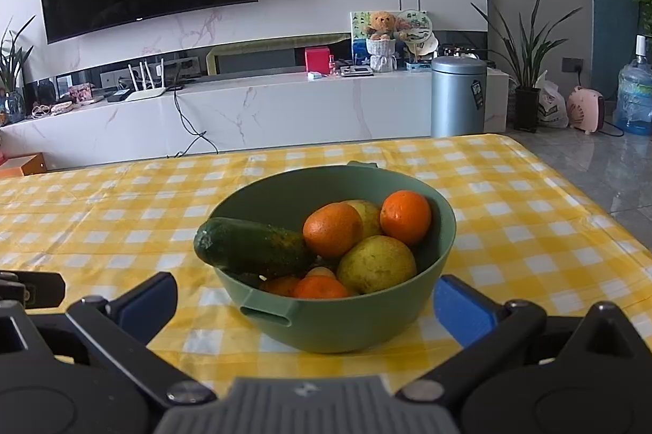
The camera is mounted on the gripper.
Trimming the image upward from its lower edge, which of the white marble media console @ (x=287, y=107) or the dark green cucumber @ (x=231, y=245) is the last to be trimmed off? Answer in JSON.
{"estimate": "the white marble media console"}
In a depth map coloured red for near and blue for far, would the dark green cucumber @ (x=231, y=245) be redder than the white marble media console @ (x=287, y=107)? Answer in JSON.
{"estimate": "yes"}
